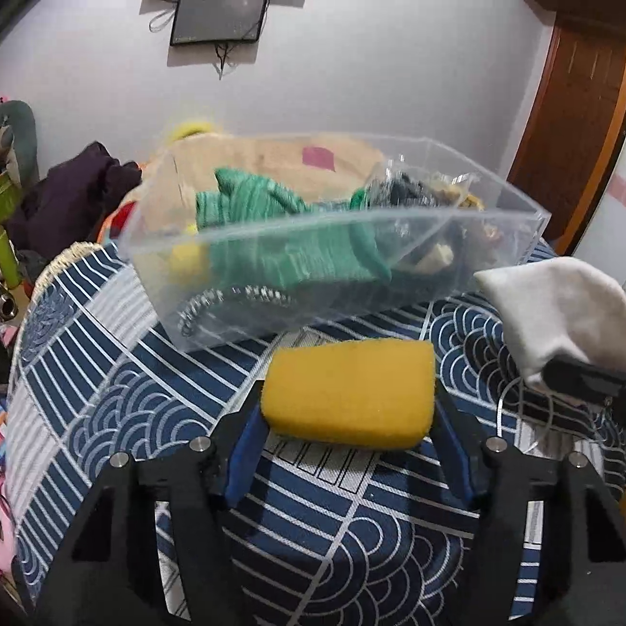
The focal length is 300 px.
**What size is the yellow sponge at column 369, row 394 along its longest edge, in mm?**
62

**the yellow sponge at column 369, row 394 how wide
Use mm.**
38

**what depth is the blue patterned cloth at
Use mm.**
97

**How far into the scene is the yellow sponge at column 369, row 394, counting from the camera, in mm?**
100

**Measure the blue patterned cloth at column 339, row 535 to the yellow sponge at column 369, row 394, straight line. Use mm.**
65

